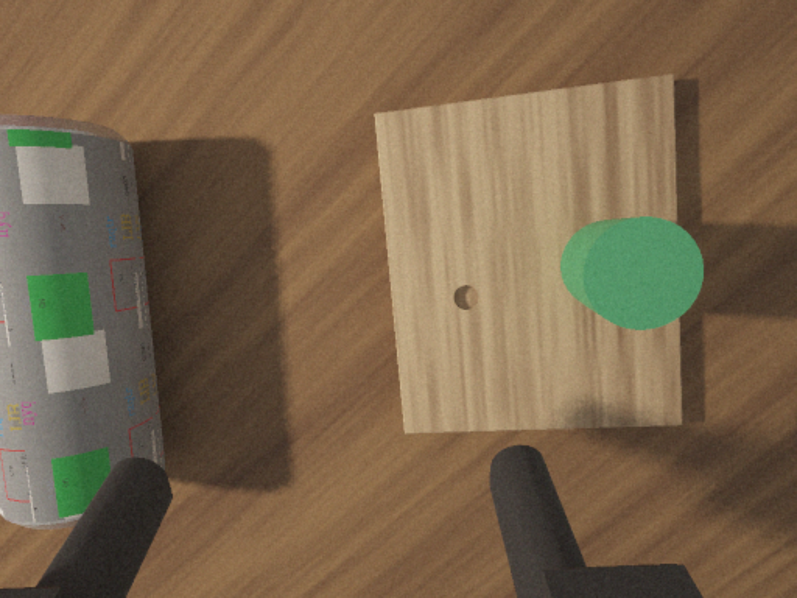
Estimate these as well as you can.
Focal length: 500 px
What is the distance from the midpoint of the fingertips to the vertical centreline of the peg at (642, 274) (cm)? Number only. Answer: 9
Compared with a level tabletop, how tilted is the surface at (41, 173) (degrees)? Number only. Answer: 38
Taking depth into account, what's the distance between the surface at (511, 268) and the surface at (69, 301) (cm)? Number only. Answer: 15
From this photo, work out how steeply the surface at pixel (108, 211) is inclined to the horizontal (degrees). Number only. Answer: 77
